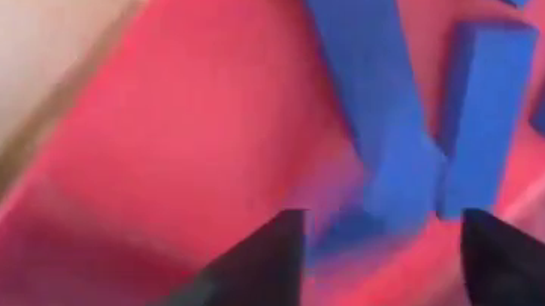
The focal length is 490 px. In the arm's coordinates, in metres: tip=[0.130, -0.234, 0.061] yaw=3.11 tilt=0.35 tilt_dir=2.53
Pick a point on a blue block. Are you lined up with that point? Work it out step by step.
Blue block: at (353, 68)
Going straight down, the gripper lands at: (310, 99)
Error right in the image ≈ 0.009 m
Error up in the image ≈ 0.017 m
Image right, in the arm's axes = (cos(yaw), sin(yaw)) = (cos(3.11), sin(3.11)) = (-1.000, 0.032)
Image up, in the arm's axes = (-sin(yaw), cos(yaw)) = (-0.032, -1.000)
Move = error right * image right + error up * image up = 0.009 * (-1.000, 0.032) + 0.017 * (-0.032, -1.000) = (-0.010, -0.017) m
Goal = tip + move = (0.130, -0.234) + (-0.010, -0.017) = (0.120, -0.251) m
Length of the move = sqrt((-0.010)^2 + (-0.017)^2) = 0.01972 m
Lined up (within 0.02 m)? 0.01972 < 0.02, so yes
